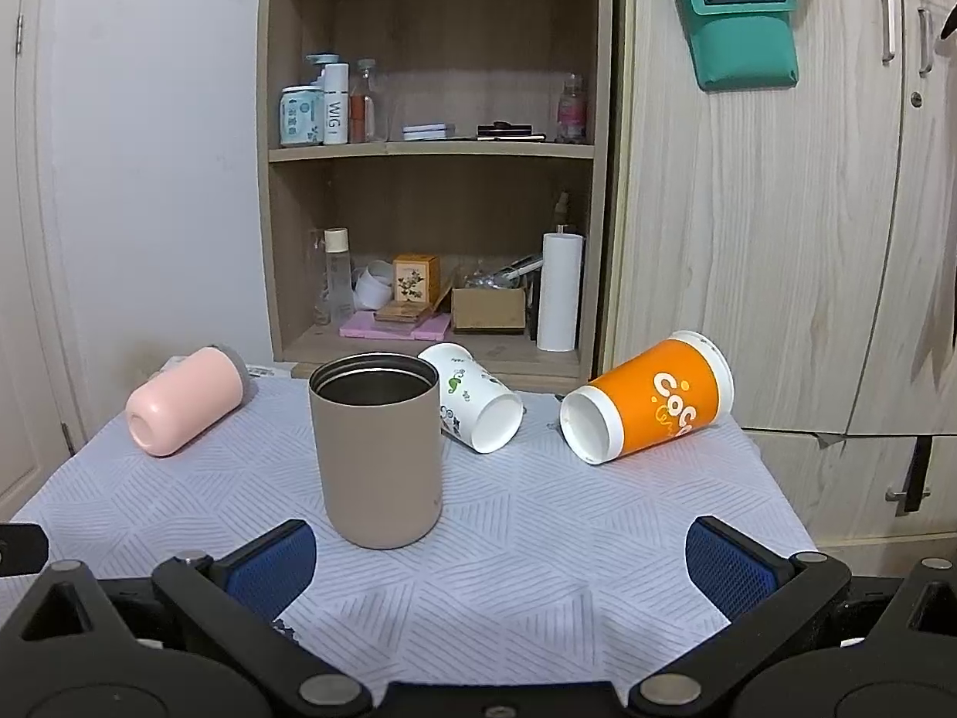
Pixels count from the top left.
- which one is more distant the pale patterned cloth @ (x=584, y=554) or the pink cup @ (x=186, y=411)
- the pink cup
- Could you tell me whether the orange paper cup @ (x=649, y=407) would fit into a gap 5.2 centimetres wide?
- nope
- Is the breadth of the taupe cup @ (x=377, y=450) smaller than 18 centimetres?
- yep
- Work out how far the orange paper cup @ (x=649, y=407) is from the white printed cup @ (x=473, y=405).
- 13.3 centimetres
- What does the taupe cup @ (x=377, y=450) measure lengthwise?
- 12.0 centimetres
